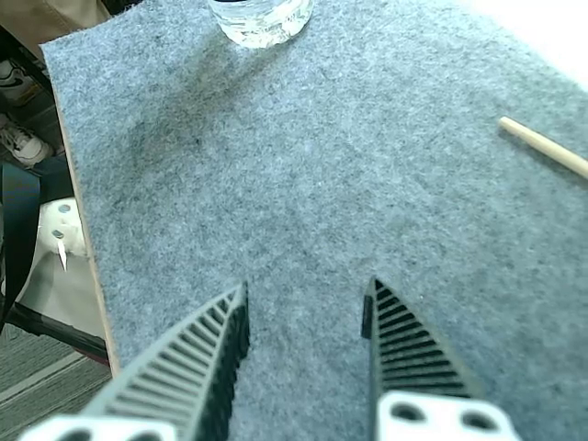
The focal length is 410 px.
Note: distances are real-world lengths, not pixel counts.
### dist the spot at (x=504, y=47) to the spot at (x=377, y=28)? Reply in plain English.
The distance from the spot at (x=504, y=47) to the spot at (x=377, y=28) is 2.5 in.

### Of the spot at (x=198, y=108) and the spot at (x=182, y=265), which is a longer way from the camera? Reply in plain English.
Depth comparison of the spot at (x=198, y=108) and the spot at (x=182, y=265): the farther is the spot at (x=198, y=108).

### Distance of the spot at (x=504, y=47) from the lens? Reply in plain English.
The camera sees the spot at (x=504, y=47) at a depth of 7.8 in.

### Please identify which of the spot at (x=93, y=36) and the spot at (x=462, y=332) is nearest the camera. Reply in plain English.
Of the spot at (x=93, y=36) and the spot at (x=462, y=332), the one in front from the camera's view is the spot at (x=462, y=332).

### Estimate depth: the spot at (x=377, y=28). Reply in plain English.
The spot at (x=377, y=28) sits 8.8 in from the camera.

